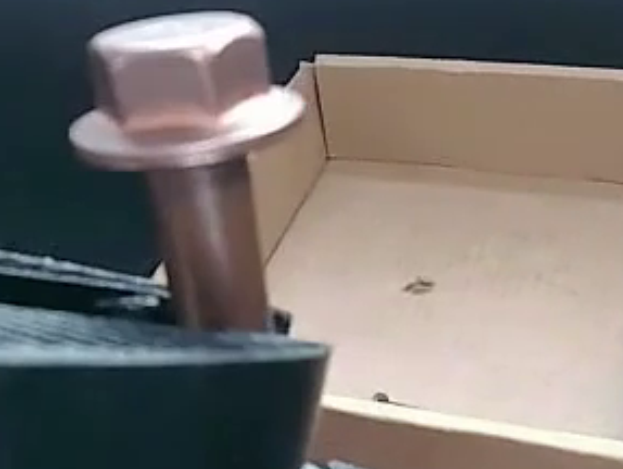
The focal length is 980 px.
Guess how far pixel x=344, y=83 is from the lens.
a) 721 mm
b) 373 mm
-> b)
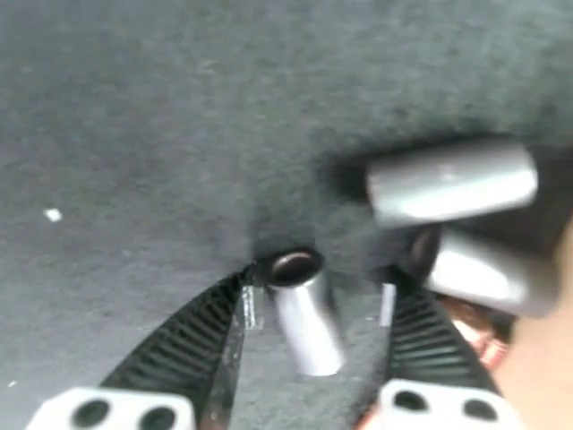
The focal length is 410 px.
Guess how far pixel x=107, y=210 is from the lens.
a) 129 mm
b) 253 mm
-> a)
